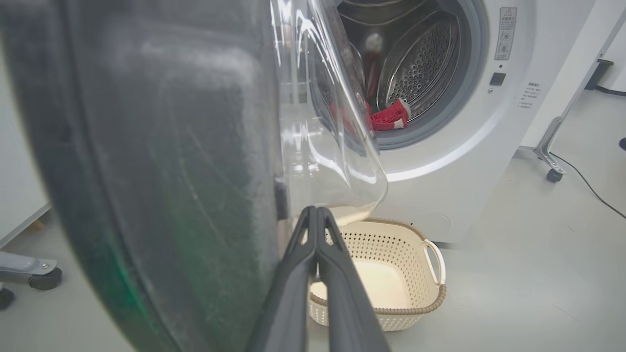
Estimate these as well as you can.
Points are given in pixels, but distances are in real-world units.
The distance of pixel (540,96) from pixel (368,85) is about 432 mm.
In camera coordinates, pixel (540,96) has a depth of 395 mm.
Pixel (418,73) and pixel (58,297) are 990 mm apart.
